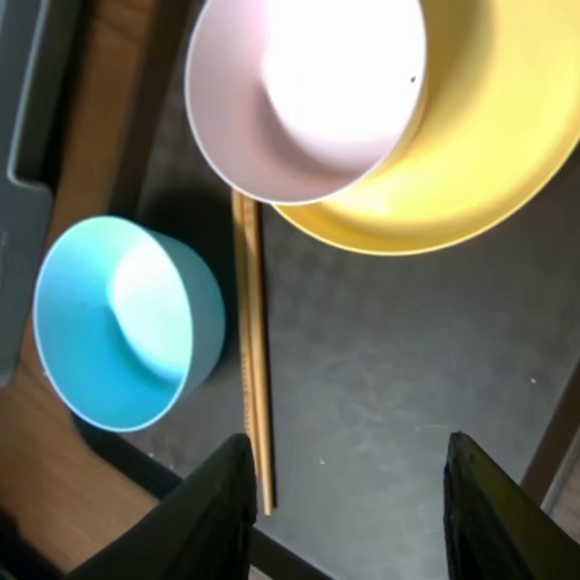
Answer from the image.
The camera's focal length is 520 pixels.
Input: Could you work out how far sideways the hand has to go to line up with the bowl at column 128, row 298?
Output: 5.6 in to the left
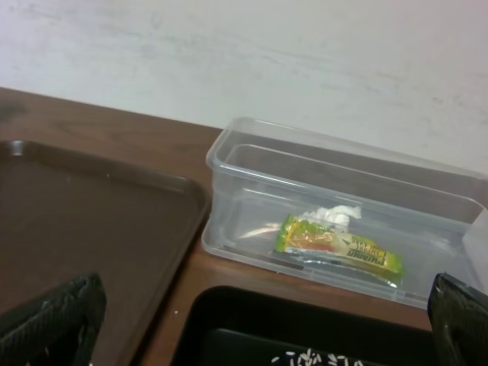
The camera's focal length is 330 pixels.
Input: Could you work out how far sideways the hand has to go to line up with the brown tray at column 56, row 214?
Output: 8.5 in to the left
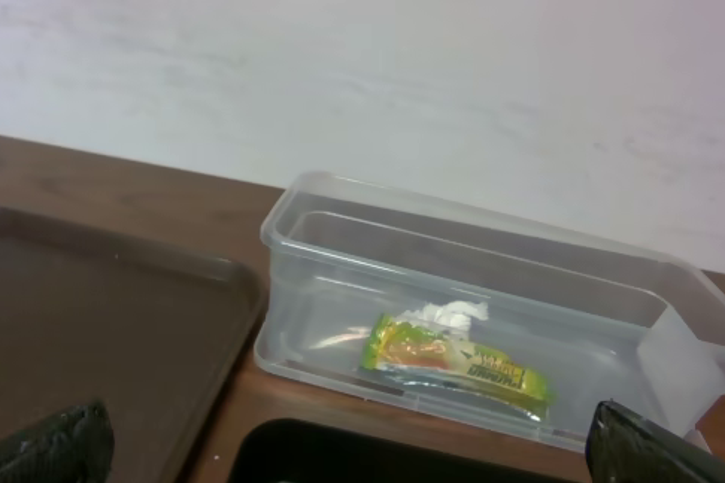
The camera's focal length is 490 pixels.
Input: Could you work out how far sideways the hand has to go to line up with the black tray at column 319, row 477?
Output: 0.5 in to the left
